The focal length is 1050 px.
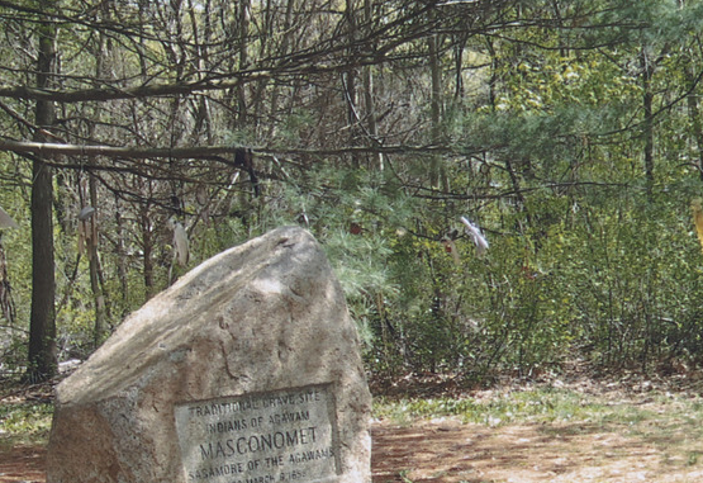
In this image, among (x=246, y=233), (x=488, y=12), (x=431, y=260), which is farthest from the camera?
(x=431, y=260)

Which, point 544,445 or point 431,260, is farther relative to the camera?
point 431,260

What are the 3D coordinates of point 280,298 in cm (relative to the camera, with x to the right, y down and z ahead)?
(-25, 20, 366)

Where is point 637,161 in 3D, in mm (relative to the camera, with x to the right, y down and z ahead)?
(2389, -659, 9032)

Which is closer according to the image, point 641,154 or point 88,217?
point 88,217

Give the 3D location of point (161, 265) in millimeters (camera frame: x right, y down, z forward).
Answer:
(-1976, 250, 10762)

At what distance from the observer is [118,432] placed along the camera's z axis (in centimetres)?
328

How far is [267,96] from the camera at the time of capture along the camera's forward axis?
32.0 ft

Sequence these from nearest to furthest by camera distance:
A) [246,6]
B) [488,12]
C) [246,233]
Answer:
[488,12]
[246,233]
[246,6]

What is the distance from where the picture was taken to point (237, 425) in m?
3.53

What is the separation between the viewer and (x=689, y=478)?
5.44 meters

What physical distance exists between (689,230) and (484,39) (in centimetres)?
308

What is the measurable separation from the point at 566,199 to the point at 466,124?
2.42 meters

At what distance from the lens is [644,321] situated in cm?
951

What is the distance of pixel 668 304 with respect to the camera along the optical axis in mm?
9387

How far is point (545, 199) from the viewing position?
331 inches

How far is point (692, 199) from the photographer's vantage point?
28.4ft

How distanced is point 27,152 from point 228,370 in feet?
9.73

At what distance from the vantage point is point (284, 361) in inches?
144

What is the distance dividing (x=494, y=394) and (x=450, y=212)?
11.9 ft

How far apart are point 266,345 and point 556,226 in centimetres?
640

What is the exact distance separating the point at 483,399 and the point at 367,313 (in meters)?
1.38
